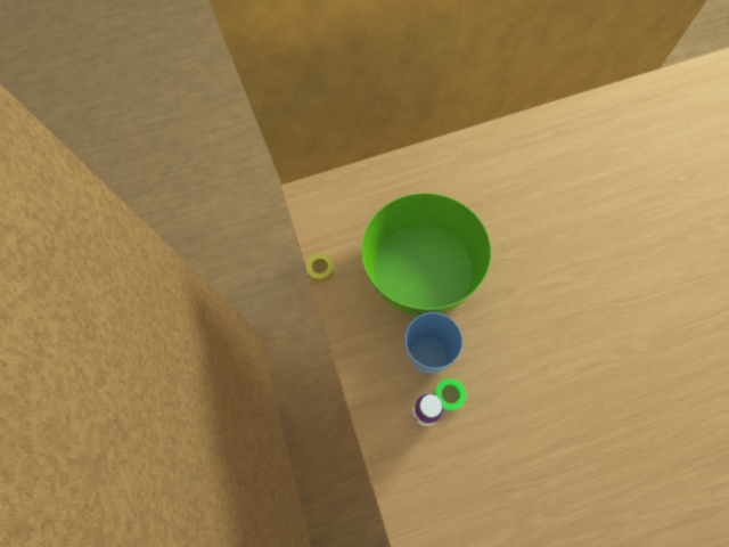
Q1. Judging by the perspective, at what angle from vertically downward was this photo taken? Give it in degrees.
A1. 23°

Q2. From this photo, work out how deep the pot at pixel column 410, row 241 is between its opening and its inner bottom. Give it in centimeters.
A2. 9 cm

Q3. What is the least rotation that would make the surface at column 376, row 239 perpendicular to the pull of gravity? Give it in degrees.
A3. 78°

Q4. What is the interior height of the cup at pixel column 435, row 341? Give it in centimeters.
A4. 11 cm

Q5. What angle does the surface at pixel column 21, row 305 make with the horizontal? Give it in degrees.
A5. 90°

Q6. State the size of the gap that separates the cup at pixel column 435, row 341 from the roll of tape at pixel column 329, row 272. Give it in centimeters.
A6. 20 cm

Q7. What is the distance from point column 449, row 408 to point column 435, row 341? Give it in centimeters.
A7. 12 cm

